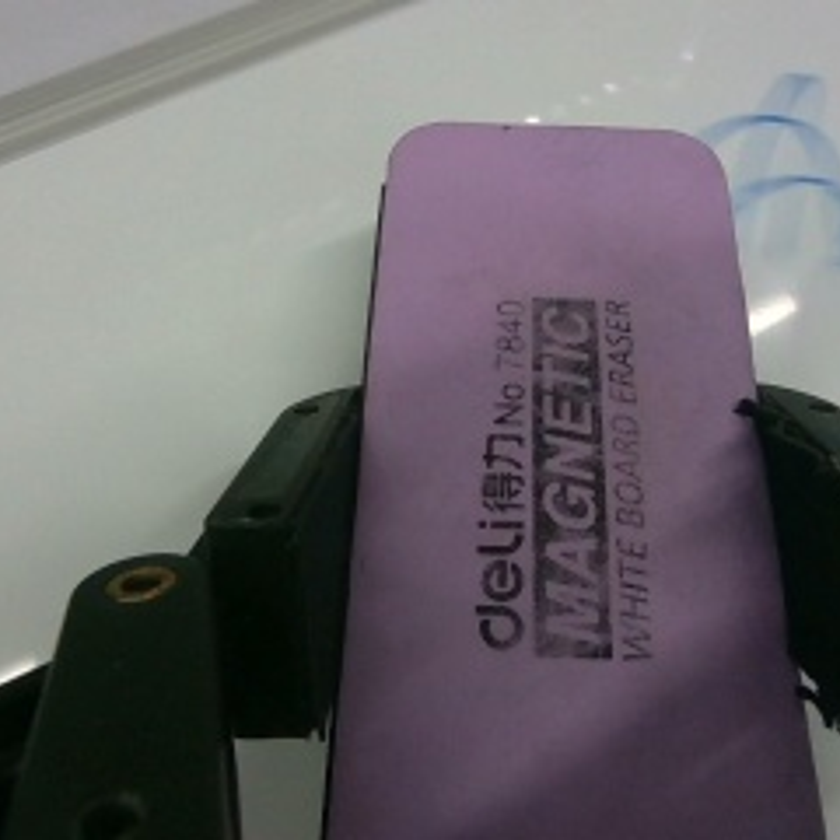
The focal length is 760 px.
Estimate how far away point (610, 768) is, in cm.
7.2
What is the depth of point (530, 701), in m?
0.074
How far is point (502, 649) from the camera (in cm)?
7.6
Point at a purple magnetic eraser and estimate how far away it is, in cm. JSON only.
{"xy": [568, 701], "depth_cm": 7.4}
